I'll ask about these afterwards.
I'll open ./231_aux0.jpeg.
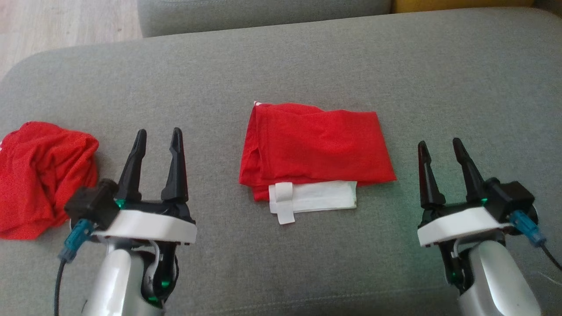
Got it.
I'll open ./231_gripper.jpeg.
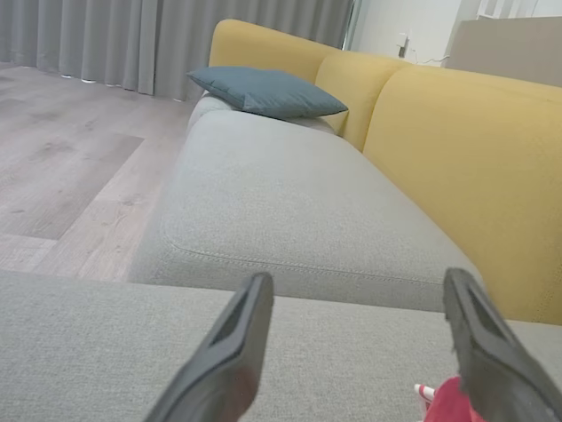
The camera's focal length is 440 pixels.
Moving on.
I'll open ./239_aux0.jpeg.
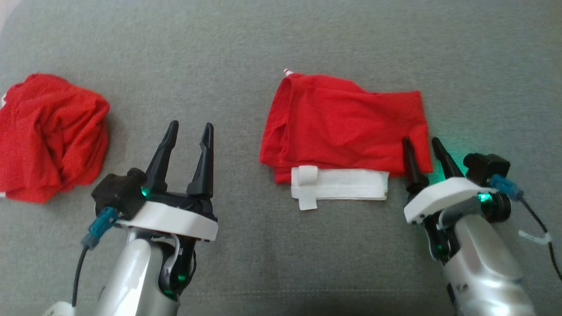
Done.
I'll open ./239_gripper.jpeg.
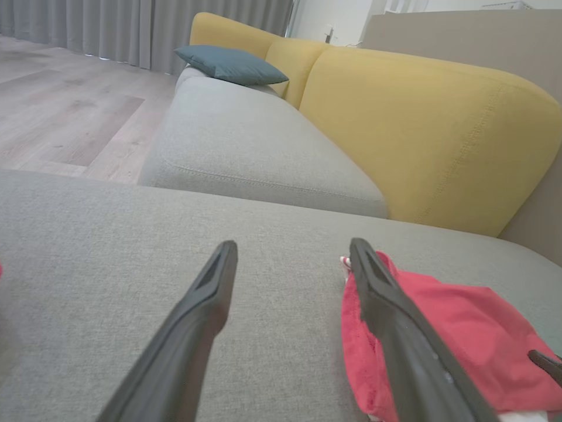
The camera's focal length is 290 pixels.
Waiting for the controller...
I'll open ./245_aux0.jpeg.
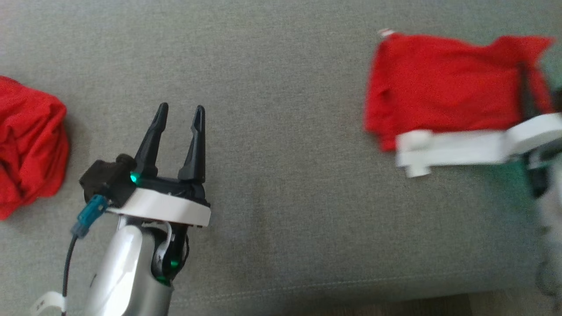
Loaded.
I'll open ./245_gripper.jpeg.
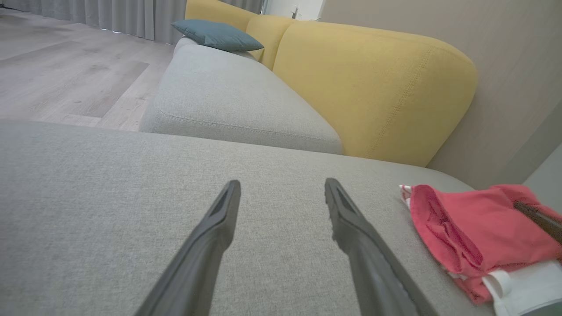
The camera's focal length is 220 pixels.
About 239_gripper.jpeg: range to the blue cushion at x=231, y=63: 151 centimetres
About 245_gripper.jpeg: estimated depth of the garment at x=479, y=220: 27 centimetres
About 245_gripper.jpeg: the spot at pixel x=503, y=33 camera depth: 60 centimetres
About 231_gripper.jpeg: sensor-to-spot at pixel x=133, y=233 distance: 133 centimetres
